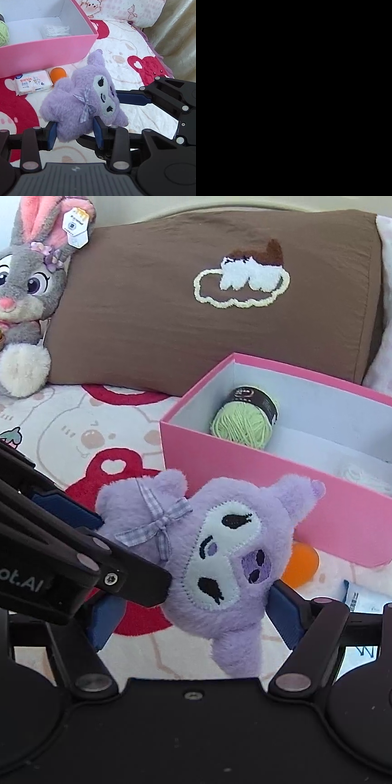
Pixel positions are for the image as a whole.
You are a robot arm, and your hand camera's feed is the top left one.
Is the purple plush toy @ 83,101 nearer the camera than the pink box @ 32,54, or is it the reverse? The purple plush toy.
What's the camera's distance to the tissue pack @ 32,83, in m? 0.322 m.
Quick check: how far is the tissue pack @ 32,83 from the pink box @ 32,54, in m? 0.068 m.
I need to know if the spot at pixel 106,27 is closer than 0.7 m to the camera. Yes.
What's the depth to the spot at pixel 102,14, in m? 0.544 m.
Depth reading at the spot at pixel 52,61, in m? 0.355 m.
